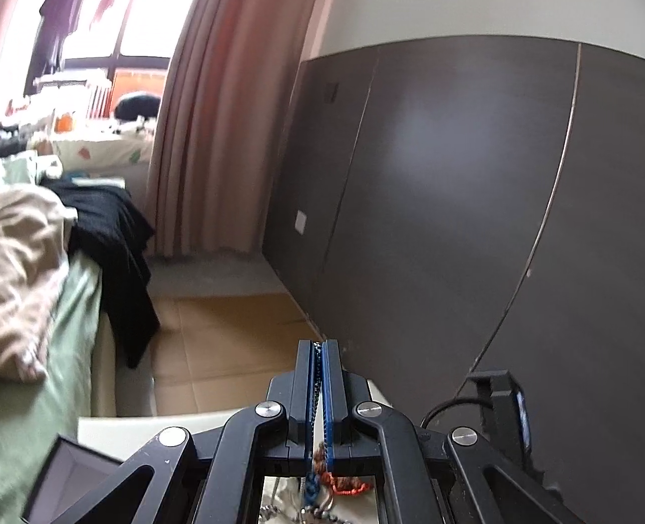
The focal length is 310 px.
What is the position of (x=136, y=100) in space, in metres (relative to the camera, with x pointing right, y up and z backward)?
(-1.017, 0.901, -1.292)

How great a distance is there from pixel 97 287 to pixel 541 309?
976 mm

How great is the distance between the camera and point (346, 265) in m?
1.125

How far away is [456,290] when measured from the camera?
0.716 m

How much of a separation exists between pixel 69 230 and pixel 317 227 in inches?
37.51

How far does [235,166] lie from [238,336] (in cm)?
85.3

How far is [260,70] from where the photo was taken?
51.00 inches

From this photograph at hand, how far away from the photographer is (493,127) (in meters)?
0.599

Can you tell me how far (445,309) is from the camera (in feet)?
2.441

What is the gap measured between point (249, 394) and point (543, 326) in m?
0.848

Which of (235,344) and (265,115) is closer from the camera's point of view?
(235,344)

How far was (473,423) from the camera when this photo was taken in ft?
2.064

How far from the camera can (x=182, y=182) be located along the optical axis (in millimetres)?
1376

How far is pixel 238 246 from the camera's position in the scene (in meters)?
1.693

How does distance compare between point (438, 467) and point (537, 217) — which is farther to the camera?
point (537, 217)

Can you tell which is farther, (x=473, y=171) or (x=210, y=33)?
(x=210, y=33)

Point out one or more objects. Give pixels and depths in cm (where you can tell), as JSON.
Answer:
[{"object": "red cord", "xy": [345, 483]}, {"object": "blue cord", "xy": [310, 483]}, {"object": "open black box", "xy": [68, 480]}, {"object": "dark panelled wall", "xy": [487, 221], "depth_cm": 63.8}]

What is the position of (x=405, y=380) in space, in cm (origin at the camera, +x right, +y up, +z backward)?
(25.1, -35.2, -85.2)
